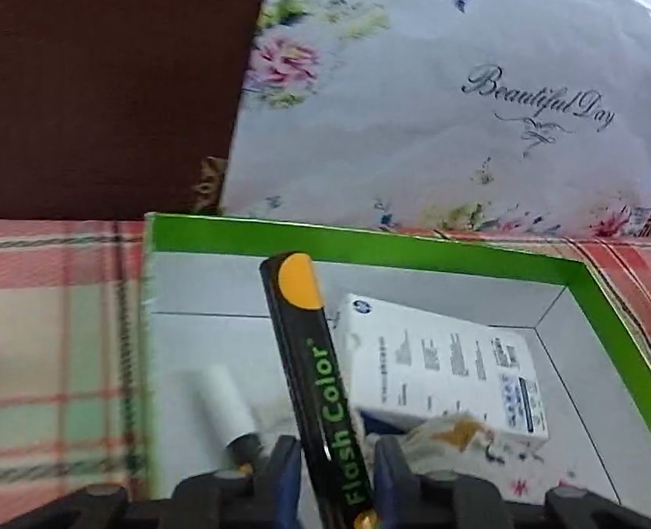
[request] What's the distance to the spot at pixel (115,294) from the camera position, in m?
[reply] 0.312 metres.
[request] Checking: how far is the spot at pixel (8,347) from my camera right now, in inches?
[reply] 10.3 inches.
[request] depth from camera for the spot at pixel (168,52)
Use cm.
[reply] 30.8 centimetres.
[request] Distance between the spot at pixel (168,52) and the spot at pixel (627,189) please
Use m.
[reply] 0.453 metres.
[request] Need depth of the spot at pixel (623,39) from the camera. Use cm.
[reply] 40.2 centimetres.
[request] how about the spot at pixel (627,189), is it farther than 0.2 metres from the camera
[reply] Yep.
